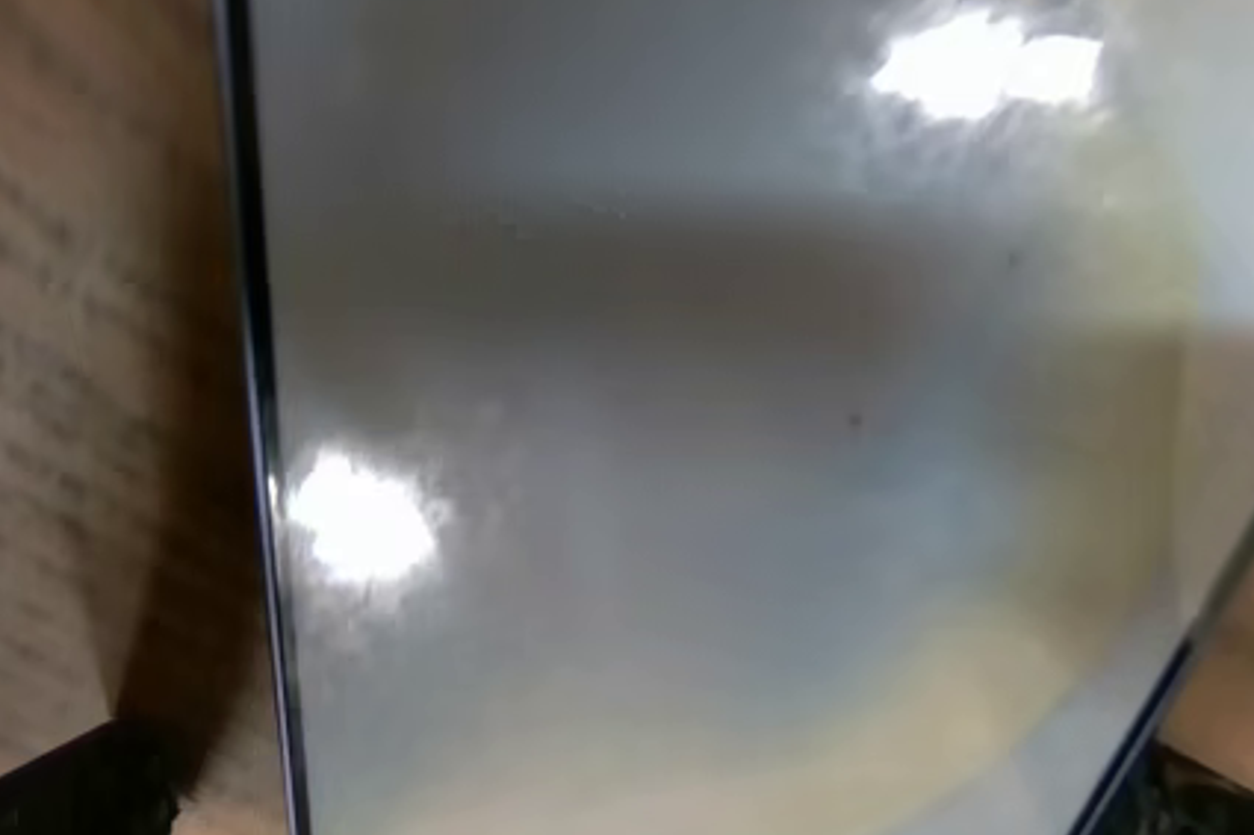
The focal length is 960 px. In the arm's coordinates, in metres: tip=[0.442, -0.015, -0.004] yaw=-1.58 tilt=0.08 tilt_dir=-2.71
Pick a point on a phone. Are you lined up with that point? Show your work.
Phone: pixel (839, 243)
Where the gripper would land: (624, 757)
Gap right in the picture ≈ 0.016 m
Gap up in the picture ≈ 0.054 m
Picture right, in the arm's axes = (cos(yaw), sin(yaw)) = (cos(-1.58), sin(-1.58)) = (-0.009, -1.000)
Picture up, in the arm's axes = (-sin(yaw), cos(yaw)) = (1.000, -0.009)
Move = gap right * picture right + gap up * picture up = 0.016 * (-0.009, -1.000) + 0.054 * (1.000, -0.009) = (0.054, -0.016) m
Target = tip + move = (0.442, -0.015) + (0.054, -0.016) = (0.496, -0.031) m
Distance to move = sqrt(0.054^2 + (-0.016)^2) = 0.056 m
Lined up (within 0.02 m)? 0.056 >= 0.02, so no
